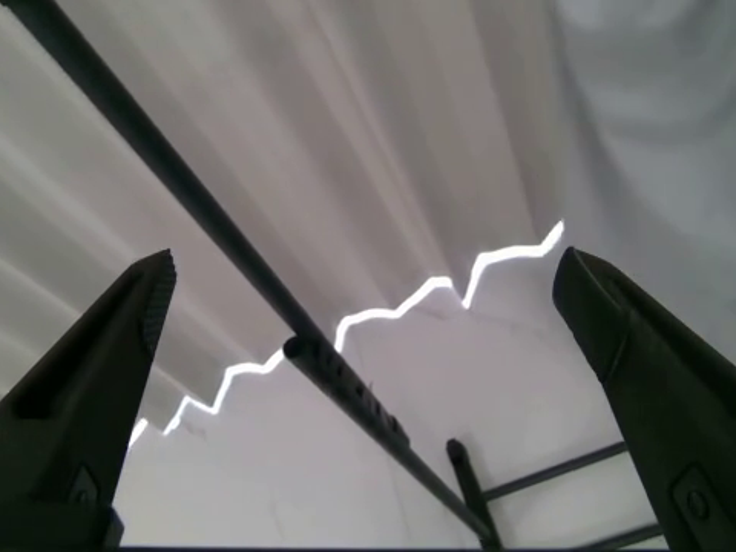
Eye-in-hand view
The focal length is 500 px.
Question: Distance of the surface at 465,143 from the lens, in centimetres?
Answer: 107.2 centimetres.

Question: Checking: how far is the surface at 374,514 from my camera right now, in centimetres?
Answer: 103.6 centimetres.

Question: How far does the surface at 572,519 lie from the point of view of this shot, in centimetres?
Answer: 91.3 centimetres.

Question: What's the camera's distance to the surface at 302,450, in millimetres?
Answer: 1197 millimetres.

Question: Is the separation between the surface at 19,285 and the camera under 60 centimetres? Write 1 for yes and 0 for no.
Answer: 0

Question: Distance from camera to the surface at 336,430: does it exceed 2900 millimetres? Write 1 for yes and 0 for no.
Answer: 0

